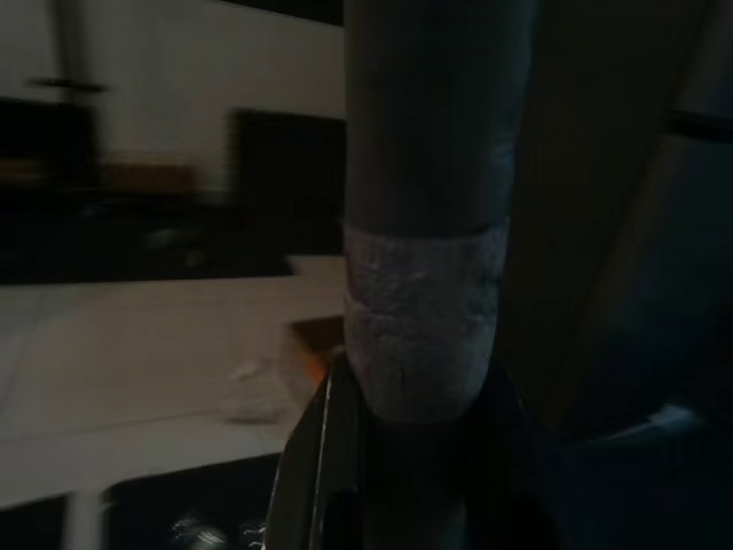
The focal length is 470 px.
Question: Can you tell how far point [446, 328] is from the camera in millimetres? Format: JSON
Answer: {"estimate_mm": 66}

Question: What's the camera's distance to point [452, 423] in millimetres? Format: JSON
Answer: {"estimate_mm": 73}

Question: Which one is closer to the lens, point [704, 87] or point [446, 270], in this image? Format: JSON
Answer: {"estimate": "point [446, 270]"}

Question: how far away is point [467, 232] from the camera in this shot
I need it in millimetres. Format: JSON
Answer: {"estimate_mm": 62}

